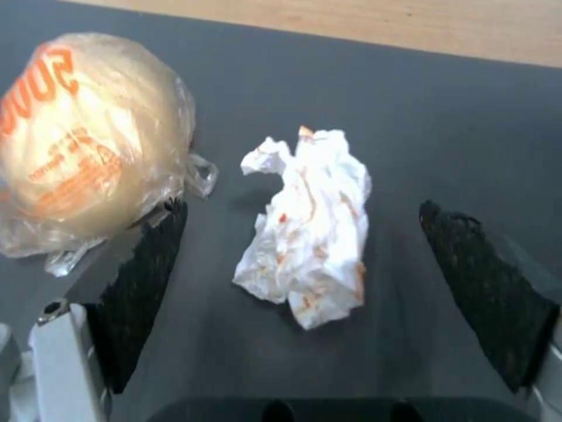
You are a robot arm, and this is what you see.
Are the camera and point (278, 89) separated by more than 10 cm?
Yep.
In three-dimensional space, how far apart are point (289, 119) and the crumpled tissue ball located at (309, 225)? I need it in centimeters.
10
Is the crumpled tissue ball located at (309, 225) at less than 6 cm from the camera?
Nope.
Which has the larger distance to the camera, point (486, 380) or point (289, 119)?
point (289, 119)
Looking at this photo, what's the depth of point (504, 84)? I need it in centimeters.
20
